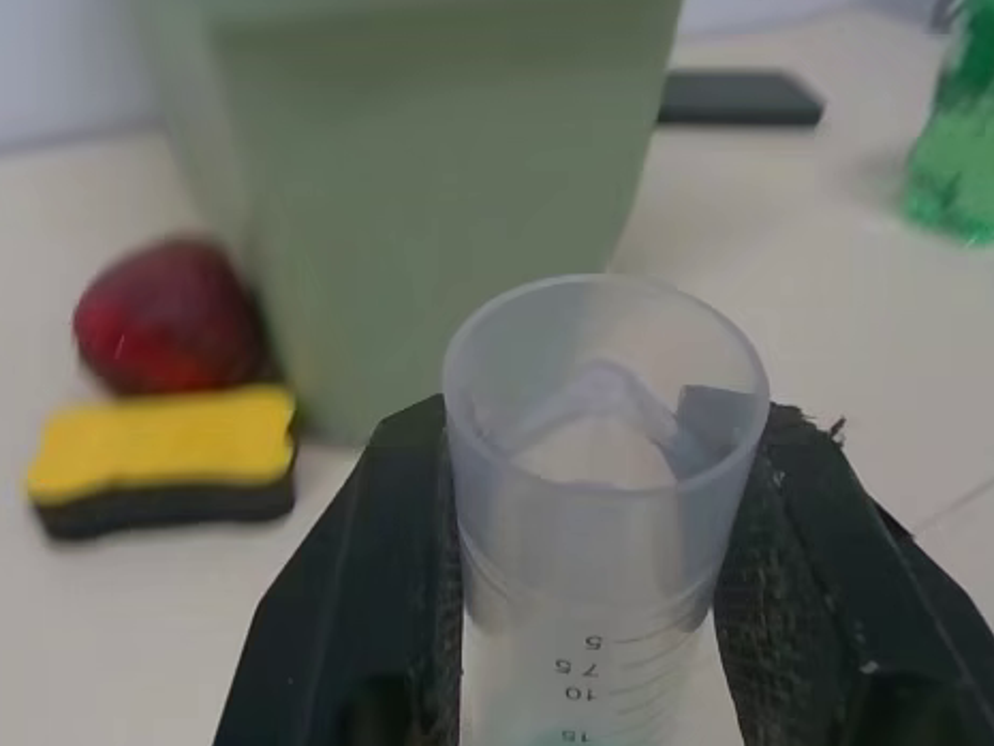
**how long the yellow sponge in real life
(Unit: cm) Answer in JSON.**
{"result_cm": 7.1}

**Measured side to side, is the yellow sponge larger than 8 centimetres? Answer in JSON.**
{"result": false}

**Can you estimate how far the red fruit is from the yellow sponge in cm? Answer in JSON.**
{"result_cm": 4.4}

